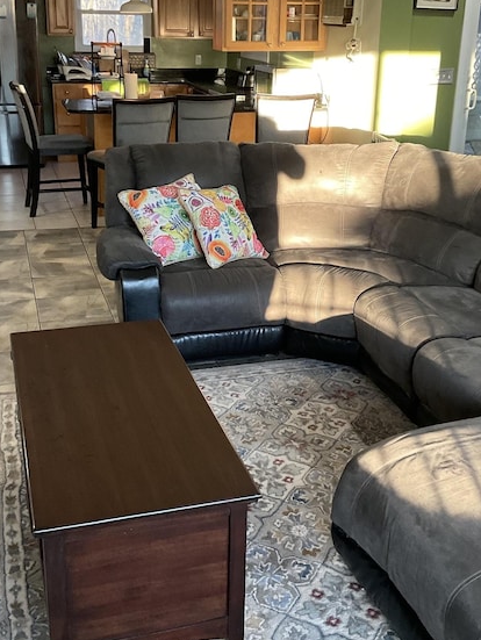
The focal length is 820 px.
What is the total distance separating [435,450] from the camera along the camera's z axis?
94.0 inches

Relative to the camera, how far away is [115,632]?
82.2 inches

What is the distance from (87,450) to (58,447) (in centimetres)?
8

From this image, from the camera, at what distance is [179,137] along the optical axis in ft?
19.3

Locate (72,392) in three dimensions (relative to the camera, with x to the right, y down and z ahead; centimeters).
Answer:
(-53, 23, 258)

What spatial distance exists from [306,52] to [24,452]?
18.6 feet

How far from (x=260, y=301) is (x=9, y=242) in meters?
2.86

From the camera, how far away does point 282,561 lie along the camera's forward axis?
2.61m

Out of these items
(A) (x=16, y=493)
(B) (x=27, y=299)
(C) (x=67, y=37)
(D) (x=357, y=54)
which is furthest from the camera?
(C) (x=67, y=37)

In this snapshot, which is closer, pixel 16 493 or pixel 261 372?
pixel 16 493

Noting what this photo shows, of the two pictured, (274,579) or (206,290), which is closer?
(274,579)

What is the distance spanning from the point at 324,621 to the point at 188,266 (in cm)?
202

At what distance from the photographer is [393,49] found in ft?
20.0

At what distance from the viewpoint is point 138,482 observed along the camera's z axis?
2091 millimetres

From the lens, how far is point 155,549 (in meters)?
2.04

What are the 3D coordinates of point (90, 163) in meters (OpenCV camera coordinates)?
(-1.18, -1.23, 6.35)

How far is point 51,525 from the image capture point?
191 centimetres

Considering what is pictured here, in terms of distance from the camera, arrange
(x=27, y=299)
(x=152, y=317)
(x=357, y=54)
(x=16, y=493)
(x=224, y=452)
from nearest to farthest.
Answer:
(x=224, y=452)
(x=16, y=493)
(x=152, y=317)
(x=27, y=299)
(x=357, y=54)

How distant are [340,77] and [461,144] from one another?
1.12 m

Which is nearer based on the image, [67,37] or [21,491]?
[21,491]

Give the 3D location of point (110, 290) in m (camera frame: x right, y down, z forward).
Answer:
(-0.80, -0.18, 5.02)

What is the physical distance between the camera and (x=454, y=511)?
2.12m

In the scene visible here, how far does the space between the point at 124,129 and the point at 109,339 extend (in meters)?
3.16
